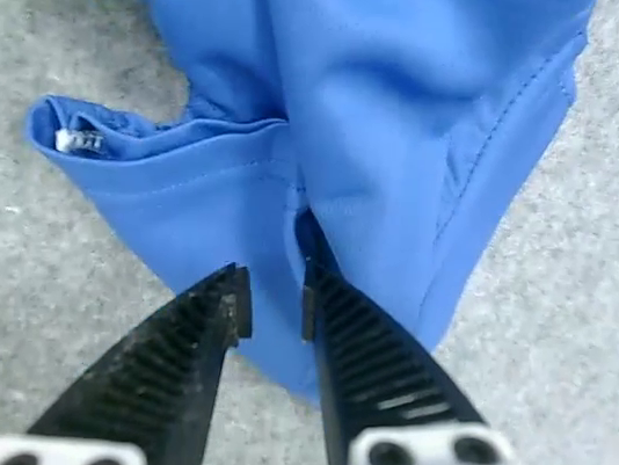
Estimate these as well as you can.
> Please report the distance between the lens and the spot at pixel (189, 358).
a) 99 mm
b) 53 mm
a)
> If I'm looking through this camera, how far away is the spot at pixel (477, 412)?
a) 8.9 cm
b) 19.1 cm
a)
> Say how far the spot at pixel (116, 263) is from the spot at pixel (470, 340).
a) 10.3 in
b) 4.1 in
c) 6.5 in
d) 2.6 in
c)
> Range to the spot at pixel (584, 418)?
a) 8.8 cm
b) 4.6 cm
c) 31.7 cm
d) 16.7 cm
c)
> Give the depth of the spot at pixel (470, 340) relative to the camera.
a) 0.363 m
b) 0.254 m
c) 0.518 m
b)
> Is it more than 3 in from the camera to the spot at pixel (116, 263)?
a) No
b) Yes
b)
